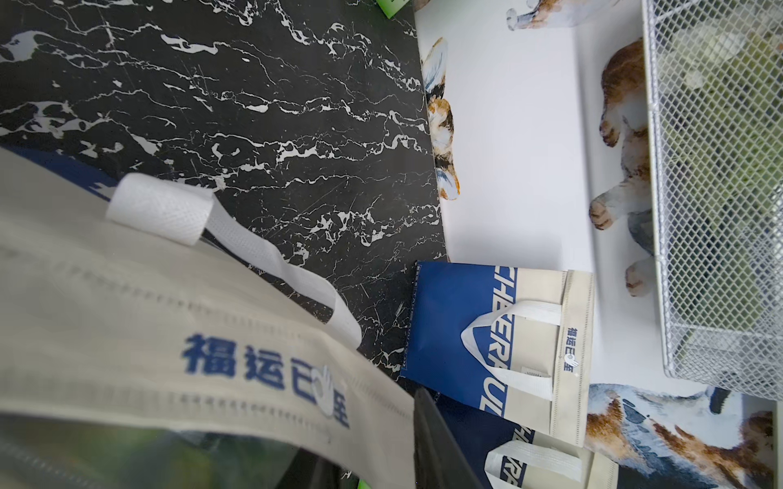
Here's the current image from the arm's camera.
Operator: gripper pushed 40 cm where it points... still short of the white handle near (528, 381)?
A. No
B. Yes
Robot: A
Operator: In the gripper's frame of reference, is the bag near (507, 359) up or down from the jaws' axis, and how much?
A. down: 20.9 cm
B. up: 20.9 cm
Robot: A
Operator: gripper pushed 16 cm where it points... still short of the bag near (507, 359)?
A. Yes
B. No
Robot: A
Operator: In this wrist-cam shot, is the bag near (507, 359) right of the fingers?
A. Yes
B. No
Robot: A
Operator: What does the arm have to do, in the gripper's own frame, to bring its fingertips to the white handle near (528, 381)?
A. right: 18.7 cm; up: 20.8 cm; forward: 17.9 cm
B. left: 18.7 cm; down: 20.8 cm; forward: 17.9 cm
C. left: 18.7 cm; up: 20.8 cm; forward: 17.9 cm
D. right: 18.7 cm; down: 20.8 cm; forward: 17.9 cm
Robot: D
